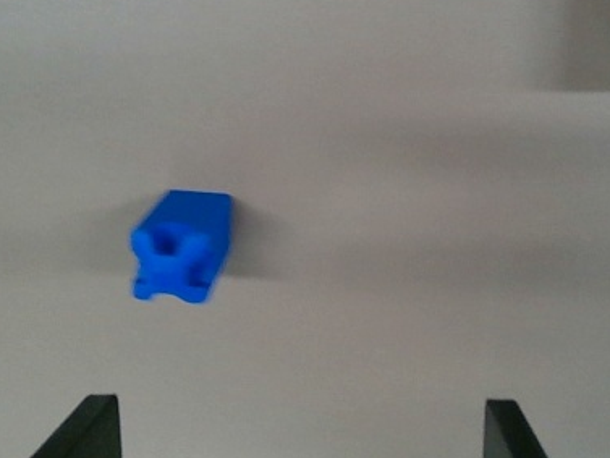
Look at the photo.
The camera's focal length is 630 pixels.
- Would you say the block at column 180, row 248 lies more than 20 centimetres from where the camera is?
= yes
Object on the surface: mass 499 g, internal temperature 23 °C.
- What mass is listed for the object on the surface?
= Its listed mass is 499 g.
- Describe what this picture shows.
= A small blue block-like object with a hole and notches in its end sits on a plain pale surface, with two dark gripper fingertips at the bottom edge.
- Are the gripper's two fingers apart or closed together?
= The two fingers are wide apart.
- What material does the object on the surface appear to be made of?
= It appears to be made of plastic.
